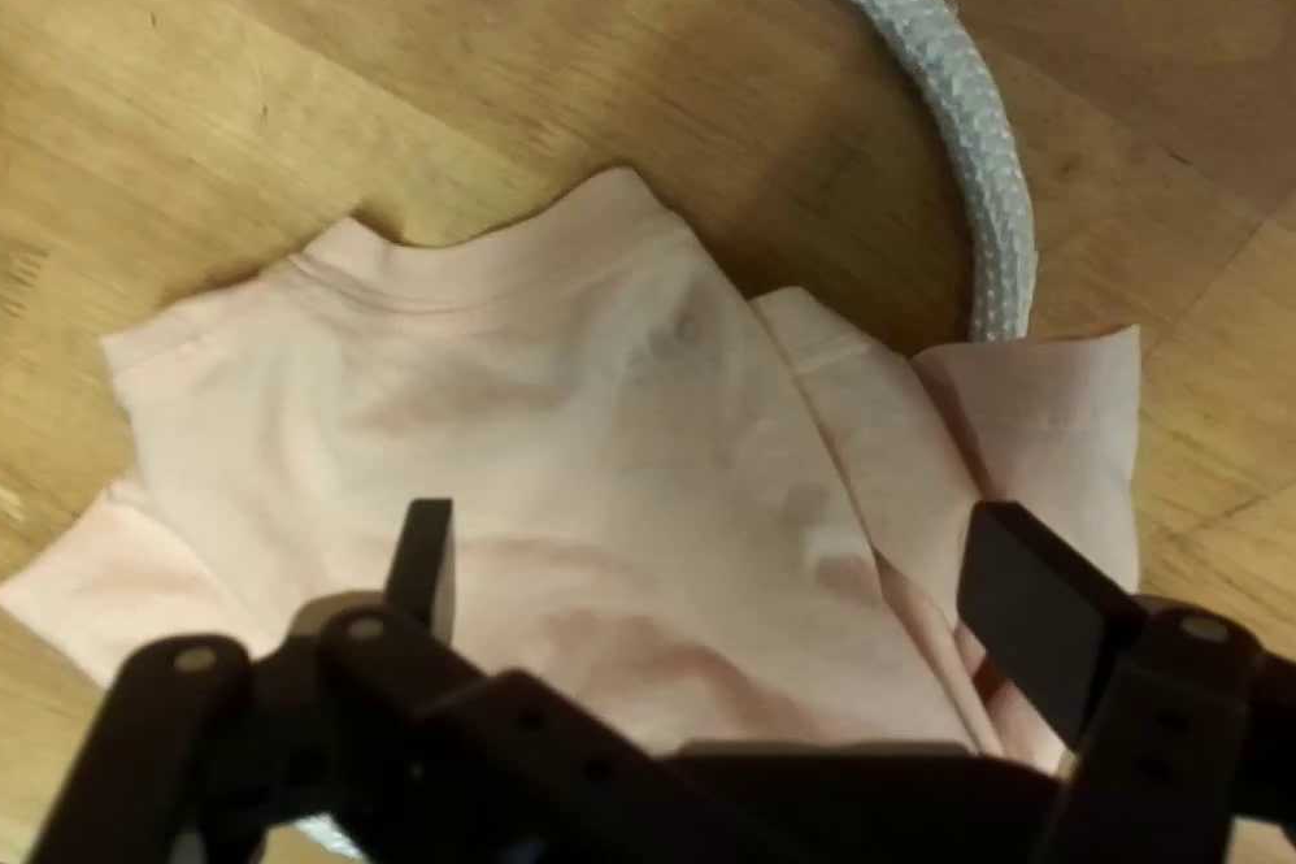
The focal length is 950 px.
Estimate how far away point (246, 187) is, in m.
0.242
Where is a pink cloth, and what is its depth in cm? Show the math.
Position in the image: (716, 472)
Opposite edges: (120, 397), (1132, 519)
Span in the image = √((1132 - 120)² + (519 - 397)²) = 1019 px
Physical span ≈ 24.5 cm
Depth = focal length × physical span / span in the image = 950 × 24.5 / 1019 = 22.8 cm
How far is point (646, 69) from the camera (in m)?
0.226
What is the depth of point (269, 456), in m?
0.248
